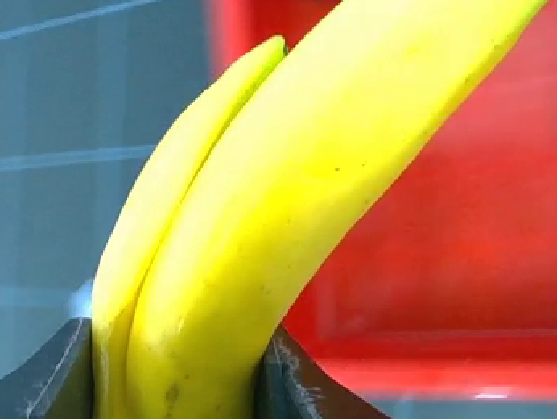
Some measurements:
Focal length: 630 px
What is the depth value of pixel (65, 358)?
Relative to the camera, pixel (65, 358) sits at a depth of 0.10 meters.

Checking: how far is pixel (311, 305) from my camera right now?
Pixel (311, 305) lies at roughly 0.36 meters from the camera.

Are the camera and pixel (177, 178) more than 0.06 meters apart?
yes

Note to self: check how much farther pixel (451, 334) is from the camera than pixel (364, 92).
The distance from the camera to pixel (451, 334) minus the distance to pixel (364, 92) comes out to 0.24 meters.

Depth reading at pixel (506, 215)?
The distance from the camera to pixel (506, 215) is 0.34 meters.

What's the range from the camera to pixel (387, 257)?
Pixel (387, 257) has a depth from the camera of 0.37 meters.

How far do you reckon pixel (65, 358) is from pixel (364, 92)?
A string stretched from pixel (65, 358) to pixel (364, 92) would measure 0.07 meters.

